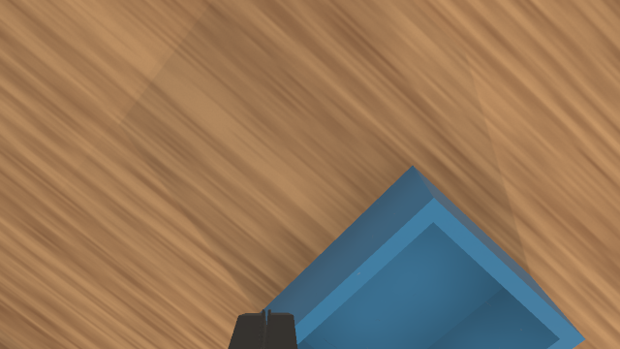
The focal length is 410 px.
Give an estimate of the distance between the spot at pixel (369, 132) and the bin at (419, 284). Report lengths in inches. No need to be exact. 4 inches
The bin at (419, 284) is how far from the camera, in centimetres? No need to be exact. 25 centimetres
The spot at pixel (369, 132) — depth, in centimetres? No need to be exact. 23 centimetres
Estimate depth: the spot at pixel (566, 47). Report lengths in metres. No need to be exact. 0.21 metres
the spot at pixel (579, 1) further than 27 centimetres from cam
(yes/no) No
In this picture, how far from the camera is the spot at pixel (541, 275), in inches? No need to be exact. 9 inches
